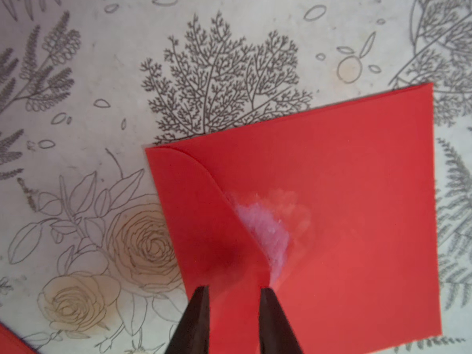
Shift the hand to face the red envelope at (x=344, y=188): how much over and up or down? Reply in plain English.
Depth aside, aligning with the red envelope needs a move of 4.1 cm to the right and 2.6 cm up.
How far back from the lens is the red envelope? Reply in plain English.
The estimated depth of the red envelope from the camera is 10.6 cm.
